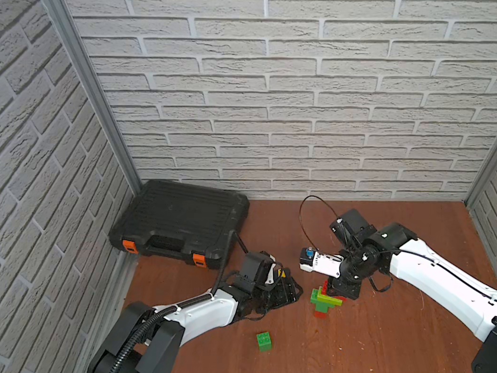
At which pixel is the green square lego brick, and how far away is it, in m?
(264, 339), 0.874 m
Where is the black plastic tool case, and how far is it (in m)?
(196, 225), 1.075 m
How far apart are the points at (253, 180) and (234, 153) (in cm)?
12.9
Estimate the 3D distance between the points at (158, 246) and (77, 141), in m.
0.35
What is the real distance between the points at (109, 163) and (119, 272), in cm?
34.1
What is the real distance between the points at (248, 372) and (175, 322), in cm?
42.1
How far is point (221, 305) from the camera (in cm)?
61.7
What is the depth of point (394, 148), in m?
1.11
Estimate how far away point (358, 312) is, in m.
0.96
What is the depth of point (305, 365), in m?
0.87
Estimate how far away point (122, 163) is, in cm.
110.5
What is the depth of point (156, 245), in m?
1.04
